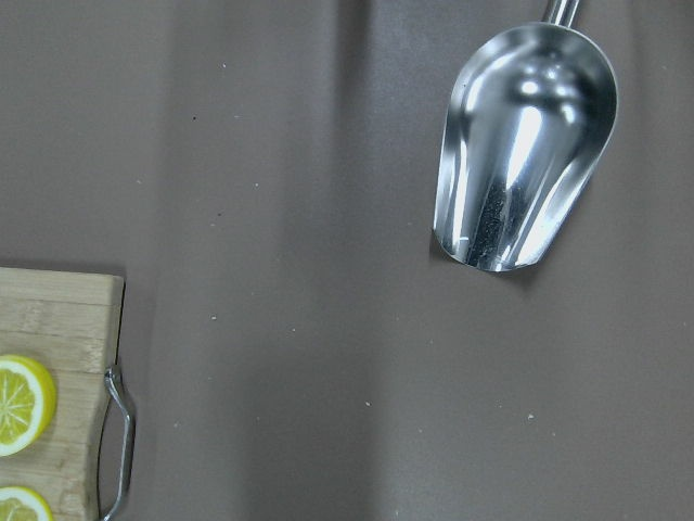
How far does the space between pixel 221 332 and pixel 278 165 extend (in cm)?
12.1

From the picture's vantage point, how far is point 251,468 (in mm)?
331

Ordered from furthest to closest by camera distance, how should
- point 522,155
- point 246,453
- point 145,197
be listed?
1. point 145,197
2. point 246,453
3. point 522,155

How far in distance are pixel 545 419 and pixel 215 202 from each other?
262mm

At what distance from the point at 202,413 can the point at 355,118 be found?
0.740ft

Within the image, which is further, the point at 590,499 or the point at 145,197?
the point at 145,197

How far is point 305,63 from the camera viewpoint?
0.355 metres

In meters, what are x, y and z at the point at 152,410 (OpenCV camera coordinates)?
(-0.133, 0.103, 0.340)

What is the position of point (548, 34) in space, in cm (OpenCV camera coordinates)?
(11.8, -13.2, 29.5)

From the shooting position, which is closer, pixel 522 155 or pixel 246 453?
pixel 522 155

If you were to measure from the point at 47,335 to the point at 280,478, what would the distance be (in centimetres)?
18.2

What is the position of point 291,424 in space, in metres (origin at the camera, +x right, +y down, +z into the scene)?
(-0.038, 0.110, 0.331)

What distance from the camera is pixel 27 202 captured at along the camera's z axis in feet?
1.194

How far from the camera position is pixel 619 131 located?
0.329 m

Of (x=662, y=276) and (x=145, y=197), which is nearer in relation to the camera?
(x=662, y=276)

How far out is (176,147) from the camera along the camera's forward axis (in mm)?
357

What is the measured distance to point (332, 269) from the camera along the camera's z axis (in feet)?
1.110

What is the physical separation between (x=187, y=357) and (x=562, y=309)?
0.250 m

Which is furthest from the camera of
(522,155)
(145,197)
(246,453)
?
(145,197)

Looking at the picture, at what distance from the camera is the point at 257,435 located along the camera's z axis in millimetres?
332

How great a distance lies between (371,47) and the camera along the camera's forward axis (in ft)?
1.152

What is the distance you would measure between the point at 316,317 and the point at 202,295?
0.081m

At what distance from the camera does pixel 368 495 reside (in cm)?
32.2
